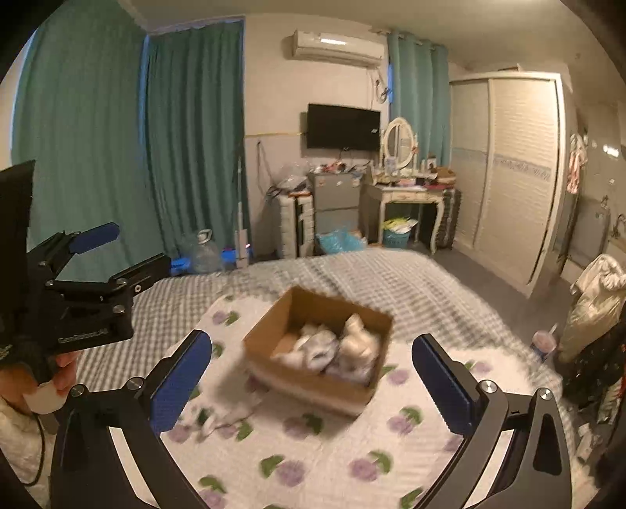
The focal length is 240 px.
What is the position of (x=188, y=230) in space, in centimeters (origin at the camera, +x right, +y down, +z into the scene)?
(-115.1, -30.1, 203.2)

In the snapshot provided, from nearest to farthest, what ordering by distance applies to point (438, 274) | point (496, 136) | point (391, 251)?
point (438, 274)
point (391, 251)
point (496, 136)

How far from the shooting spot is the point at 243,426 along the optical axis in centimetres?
32.6

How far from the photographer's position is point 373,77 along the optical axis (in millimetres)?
1802

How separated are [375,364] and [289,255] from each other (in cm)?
162.1

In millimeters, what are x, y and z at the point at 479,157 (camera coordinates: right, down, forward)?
(1708, -1074, 1859)

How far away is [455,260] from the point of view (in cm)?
213.6

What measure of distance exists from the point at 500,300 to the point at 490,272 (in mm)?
476

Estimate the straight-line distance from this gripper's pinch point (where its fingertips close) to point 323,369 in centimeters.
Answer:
31.5

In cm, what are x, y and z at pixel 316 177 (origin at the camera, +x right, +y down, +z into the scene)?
(3.7, -65.1, 177.0)

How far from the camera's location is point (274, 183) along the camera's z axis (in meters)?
2.037

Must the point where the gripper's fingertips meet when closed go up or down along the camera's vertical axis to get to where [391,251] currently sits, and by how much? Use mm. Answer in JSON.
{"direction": "up", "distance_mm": 74}

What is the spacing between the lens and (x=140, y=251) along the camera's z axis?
1499mm

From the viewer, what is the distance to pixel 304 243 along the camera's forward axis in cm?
194.8

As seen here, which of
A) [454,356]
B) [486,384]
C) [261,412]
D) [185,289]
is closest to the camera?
[486,384]

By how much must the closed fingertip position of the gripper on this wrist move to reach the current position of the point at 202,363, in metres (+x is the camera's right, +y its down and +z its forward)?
(-0.052, 0.010, -0.033)

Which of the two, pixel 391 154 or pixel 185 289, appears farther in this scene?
pixel 391 154

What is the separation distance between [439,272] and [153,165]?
2179mm

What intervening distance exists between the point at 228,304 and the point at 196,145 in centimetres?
182.5

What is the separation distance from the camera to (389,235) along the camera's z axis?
213.6 centimetres

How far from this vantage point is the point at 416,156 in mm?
2180

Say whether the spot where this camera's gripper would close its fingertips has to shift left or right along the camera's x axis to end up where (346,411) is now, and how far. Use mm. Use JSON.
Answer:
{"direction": "right", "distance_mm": 55}

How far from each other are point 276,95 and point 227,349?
205.8 centimetres

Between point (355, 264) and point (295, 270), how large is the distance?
190 millimetres

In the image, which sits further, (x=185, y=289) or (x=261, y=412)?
(x=185, y=289)

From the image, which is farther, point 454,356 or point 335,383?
point 454,356

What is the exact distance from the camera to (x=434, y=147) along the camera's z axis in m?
2.191
